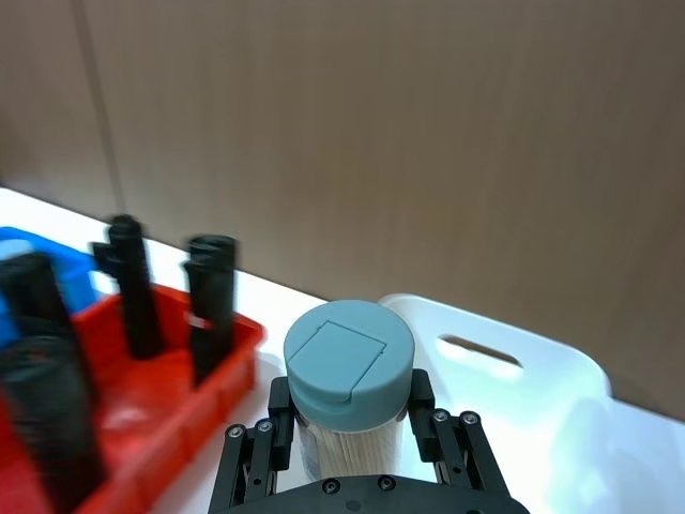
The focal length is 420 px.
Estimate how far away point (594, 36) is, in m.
0.334
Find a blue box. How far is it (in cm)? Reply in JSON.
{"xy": [72, 265], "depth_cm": 51.3}
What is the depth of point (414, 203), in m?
0.468
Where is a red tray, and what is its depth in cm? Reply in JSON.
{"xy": [153, 420], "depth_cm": 40.0}
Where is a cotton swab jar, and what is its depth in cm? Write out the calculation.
Location: (348, 350)
Opposite edges: (291, 393), (410, 383)
Span in the image = √((410 - 291)² + (393 - 383)²) = 119 px
Actual span ≈ 3.9 cm
Distance from the camera = focal length × actual span / span in the image = 420 × 3.9 / 119 = 13.8 cm
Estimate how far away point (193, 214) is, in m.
0.629
